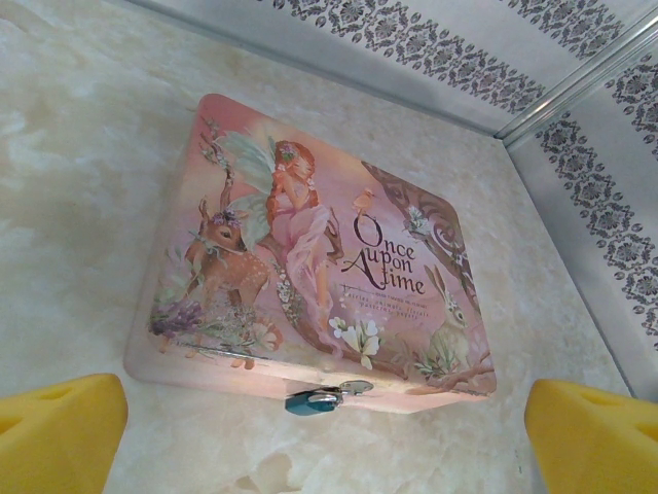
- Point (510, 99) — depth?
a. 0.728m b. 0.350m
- a
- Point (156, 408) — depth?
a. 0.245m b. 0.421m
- a
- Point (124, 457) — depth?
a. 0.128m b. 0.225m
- b
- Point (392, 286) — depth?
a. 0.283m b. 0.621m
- a
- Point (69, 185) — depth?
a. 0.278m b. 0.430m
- a
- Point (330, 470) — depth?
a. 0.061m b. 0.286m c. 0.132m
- b
